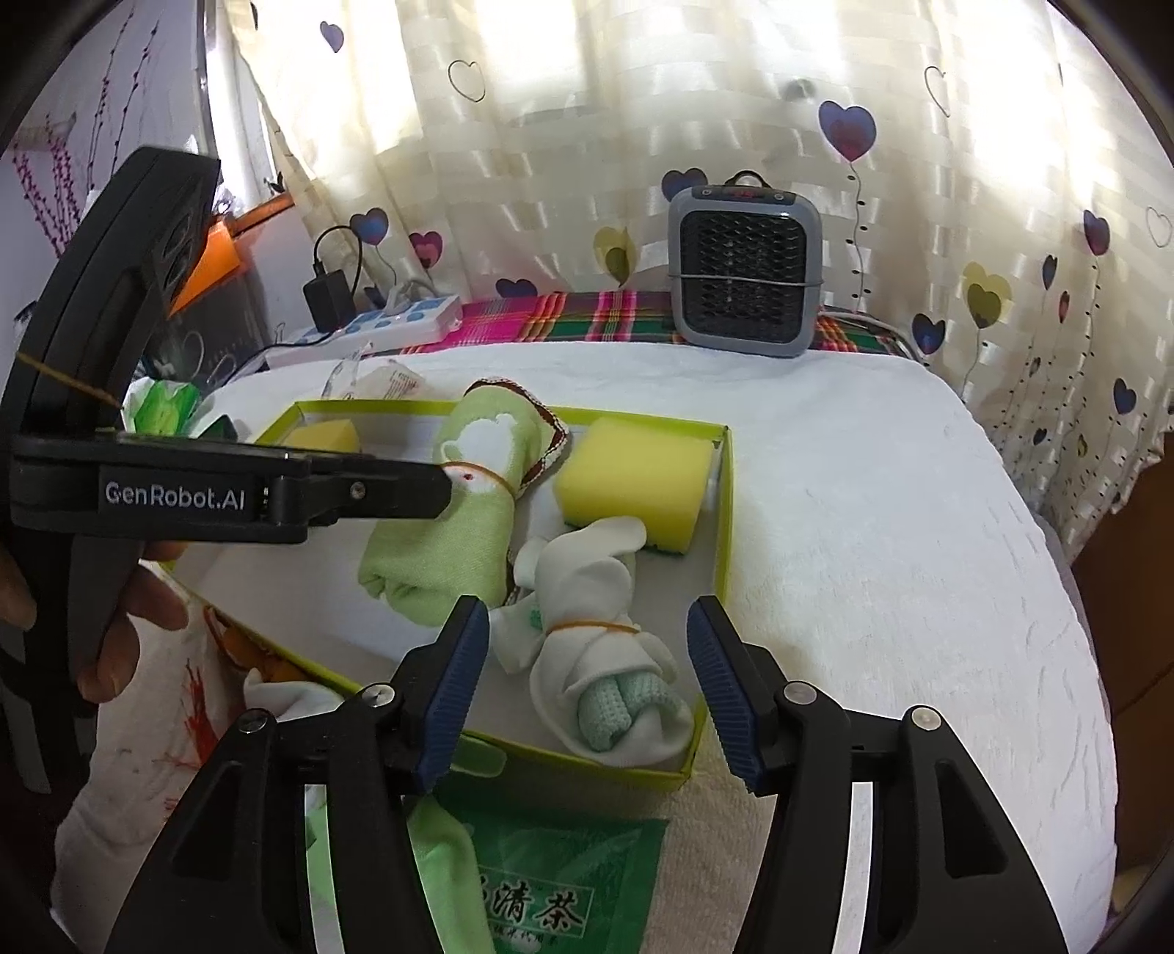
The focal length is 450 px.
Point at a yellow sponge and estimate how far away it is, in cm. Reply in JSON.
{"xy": [646, 472], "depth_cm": 18.3}
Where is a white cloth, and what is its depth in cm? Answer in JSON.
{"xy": [580, 574], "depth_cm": 14.1}
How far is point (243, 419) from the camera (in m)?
0.340
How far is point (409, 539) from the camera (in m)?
0.154
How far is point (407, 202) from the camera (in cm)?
41.3
